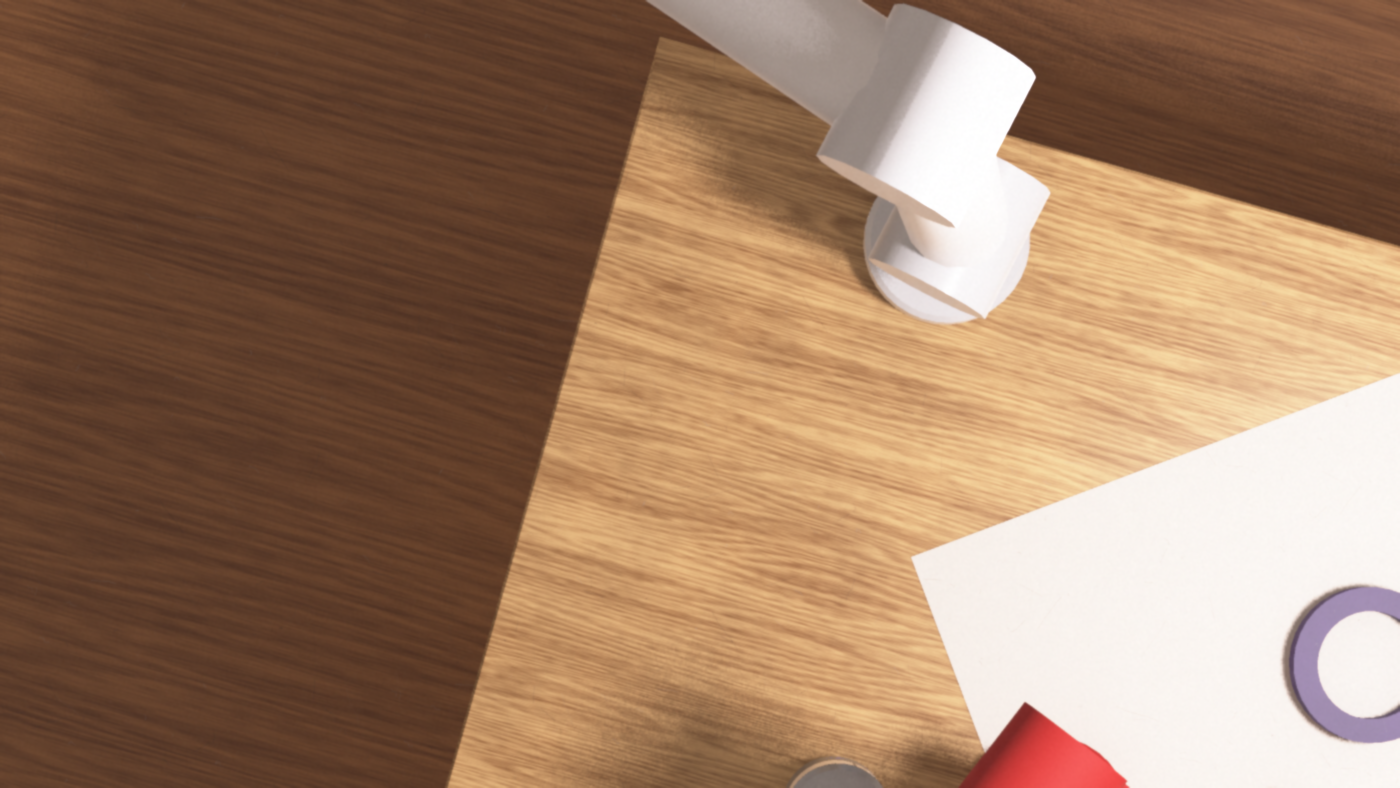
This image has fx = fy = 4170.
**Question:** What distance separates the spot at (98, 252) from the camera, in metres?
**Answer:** Its depth is about 3.65 metres.

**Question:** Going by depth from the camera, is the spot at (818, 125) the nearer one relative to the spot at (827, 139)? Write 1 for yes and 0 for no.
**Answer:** 0

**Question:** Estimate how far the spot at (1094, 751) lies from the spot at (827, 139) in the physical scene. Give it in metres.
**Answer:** That's roughly 0.74 metres.

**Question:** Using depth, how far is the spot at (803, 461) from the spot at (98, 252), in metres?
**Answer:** Somewhere around 0.92 metres.

